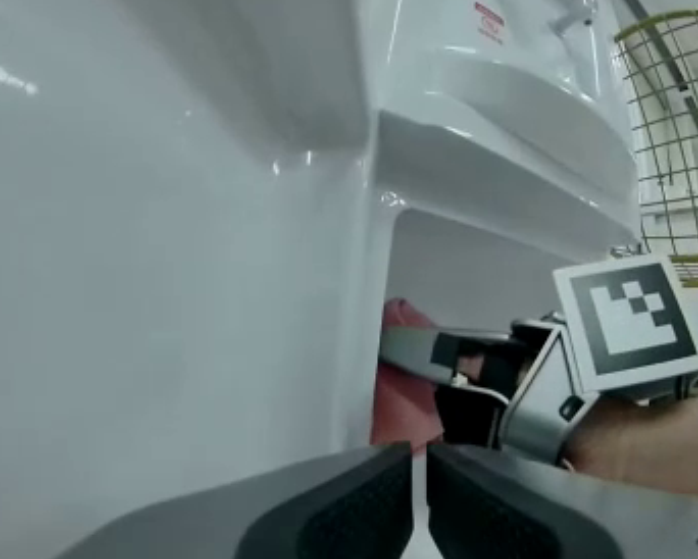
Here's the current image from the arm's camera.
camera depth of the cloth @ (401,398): 18.1 centimetres
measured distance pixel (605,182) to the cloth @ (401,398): 22.8 centimetres
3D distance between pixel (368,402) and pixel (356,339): 3.9 centimetres
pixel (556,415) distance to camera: 9.9 centimetres
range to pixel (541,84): 14.1 centimetres
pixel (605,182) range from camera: 18.5 centimetres
